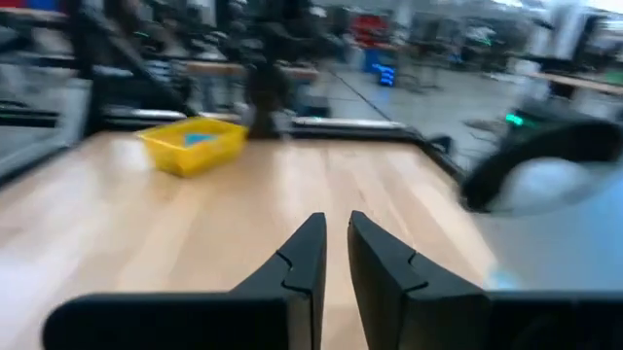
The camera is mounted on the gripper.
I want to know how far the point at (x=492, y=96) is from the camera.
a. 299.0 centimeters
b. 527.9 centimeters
b.
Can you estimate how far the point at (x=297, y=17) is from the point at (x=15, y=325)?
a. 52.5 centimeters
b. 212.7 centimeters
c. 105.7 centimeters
a.
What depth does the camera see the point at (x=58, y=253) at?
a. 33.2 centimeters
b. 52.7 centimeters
a.
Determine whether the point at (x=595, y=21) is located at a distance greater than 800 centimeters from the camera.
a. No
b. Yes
a.
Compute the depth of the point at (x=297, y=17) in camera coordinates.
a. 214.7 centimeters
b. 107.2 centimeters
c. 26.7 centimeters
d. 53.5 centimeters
d.
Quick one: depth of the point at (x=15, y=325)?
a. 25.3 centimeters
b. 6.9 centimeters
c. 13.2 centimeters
a.
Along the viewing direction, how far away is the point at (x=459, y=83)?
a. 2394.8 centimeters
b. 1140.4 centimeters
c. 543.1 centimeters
c.
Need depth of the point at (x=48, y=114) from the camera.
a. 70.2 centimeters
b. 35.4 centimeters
a.
